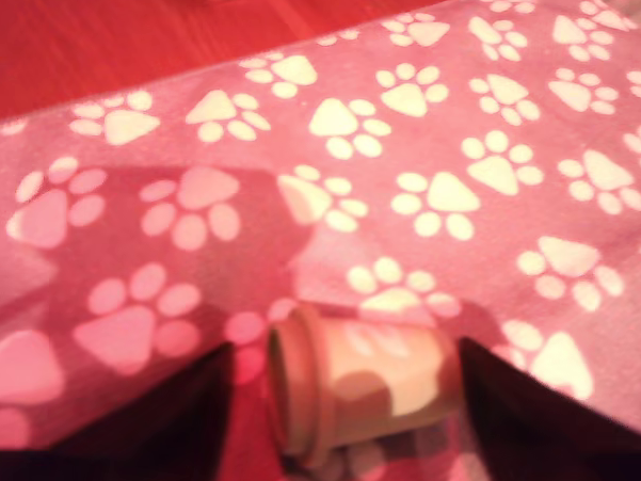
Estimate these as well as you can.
- farther one between the surface at x=567, y=399 and the surface at x=591, y=265: surface at x=591, y=265
- farther one between the surface at x=396, y=4 and the surface at x=223, y=401: surface at x=396, y=4
- farther one between the surface at x=382, y=16 and the surface at x=457, y=365: surface at x=382, y=16
- camera-to-surface at x=90, y=233 distance (m): 0.15
- the surface at x=457, y=365 distance from the surface at x=591, y=265 (m): 0.08
